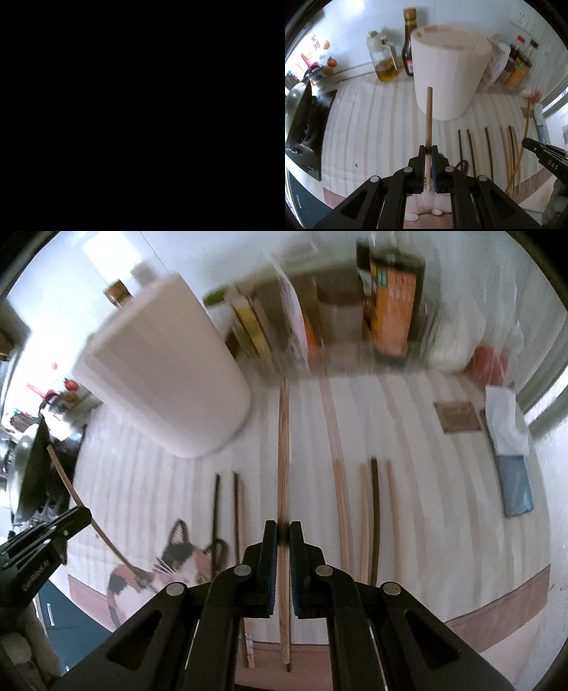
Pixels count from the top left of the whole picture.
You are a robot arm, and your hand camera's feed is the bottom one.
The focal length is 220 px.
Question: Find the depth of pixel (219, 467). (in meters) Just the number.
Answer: 0.248

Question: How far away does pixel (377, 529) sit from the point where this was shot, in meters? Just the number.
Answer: 0.191

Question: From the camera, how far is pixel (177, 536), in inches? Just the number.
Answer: 9.2

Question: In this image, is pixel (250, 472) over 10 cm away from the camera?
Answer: yes

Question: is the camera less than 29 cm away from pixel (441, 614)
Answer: yes

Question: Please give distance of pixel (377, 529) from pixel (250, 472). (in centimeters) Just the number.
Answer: 14.5

